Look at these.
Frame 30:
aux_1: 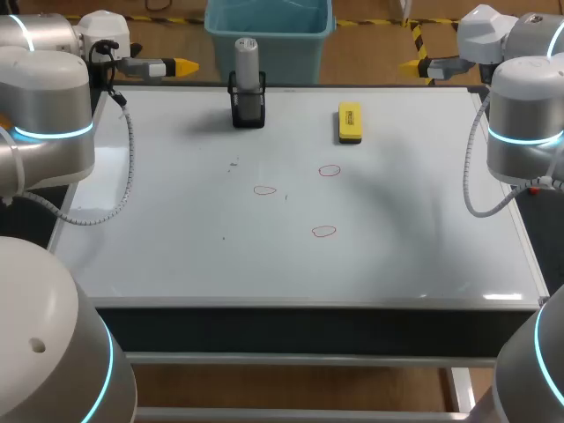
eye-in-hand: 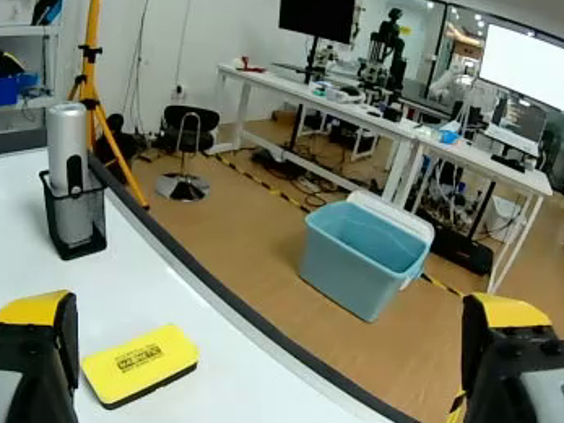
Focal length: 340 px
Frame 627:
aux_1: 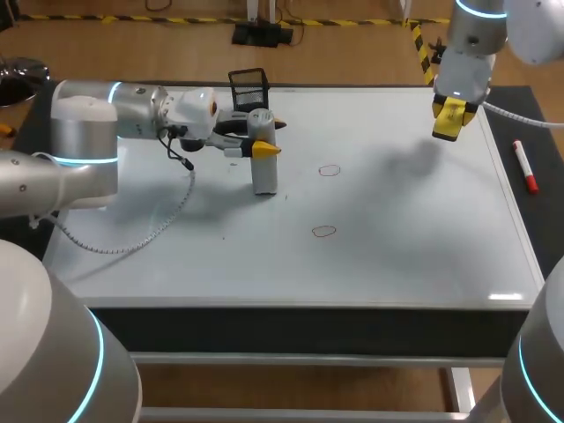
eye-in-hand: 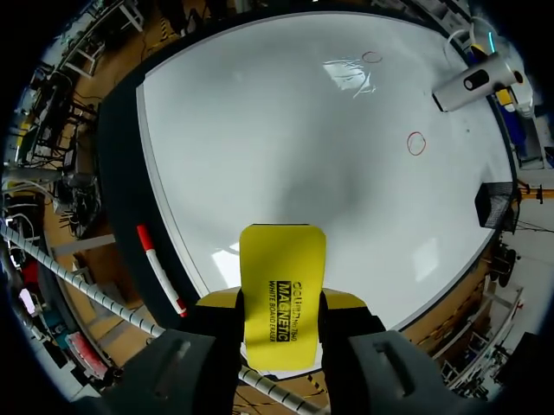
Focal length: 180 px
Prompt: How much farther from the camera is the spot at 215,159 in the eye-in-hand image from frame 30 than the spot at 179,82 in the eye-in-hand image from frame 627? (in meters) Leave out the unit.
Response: 2.51

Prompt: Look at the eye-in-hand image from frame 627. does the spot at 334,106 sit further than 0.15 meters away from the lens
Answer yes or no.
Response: Yes

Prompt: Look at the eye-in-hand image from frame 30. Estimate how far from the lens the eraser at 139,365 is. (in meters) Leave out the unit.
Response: 0.27

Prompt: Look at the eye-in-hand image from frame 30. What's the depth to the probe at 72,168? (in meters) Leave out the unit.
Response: 0.36

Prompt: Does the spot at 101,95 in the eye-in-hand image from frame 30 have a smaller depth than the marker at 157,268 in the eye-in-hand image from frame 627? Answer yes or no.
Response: No

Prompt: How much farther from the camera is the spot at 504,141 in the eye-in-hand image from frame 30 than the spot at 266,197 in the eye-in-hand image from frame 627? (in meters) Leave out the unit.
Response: 1.35

